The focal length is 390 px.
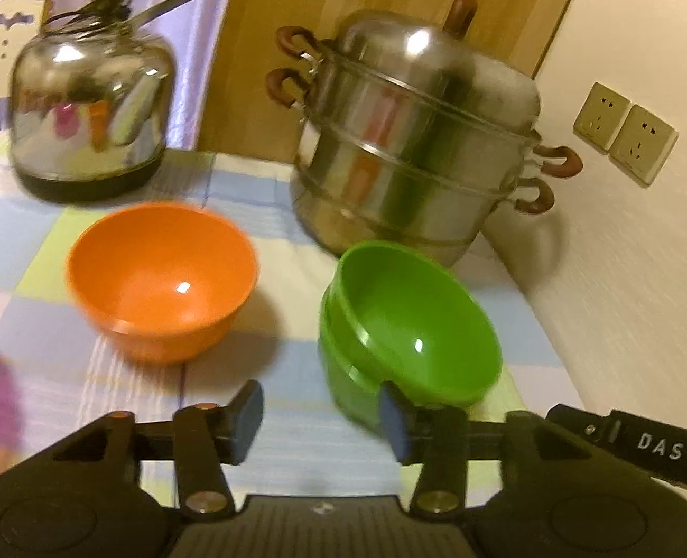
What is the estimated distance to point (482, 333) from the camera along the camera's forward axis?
320mm

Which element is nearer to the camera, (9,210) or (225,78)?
(9,210)

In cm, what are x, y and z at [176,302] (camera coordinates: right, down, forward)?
(-14.5, 2.0, 32.2)

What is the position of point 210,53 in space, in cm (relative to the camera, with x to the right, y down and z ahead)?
(-18.7, -32.9, 48.1)

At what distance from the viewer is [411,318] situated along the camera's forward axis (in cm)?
35.4

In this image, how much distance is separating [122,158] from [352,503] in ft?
1.451

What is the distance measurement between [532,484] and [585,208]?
534mm

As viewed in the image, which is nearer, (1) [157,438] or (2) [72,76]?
(1) [157,438]

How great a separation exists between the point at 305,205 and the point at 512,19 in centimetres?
46.3

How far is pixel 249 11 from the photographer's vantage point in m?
0.440

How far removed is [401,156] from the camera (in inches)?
14.59

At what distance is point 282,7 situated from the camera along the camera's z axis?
444 millimetres

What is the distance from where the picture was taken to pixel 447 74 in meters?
0.324

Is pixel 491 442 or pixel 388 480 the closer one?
pixel 491 442

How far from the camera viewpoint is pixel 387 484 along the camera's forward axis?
274 mm

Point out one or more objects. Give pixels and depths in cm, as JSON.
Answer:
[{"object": "worktop", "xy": [42, 328], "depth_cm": 25.9}, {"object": "small green bowl", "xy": [347, 380], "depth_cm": 25.6}, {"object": "orange bowl", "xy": [164, 281], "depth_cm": 32.4}, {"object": "large green bowl", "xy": [417, 323], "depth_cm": 35.3}, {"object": "steel steamer pot", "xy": [417, 159], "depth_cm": 36.9}, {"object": "steel kettle", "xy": [89, 112], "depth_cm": 32.4}]

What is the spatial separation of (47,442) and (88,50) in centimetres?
37.0

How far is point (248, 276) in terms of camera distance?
0.290 meters
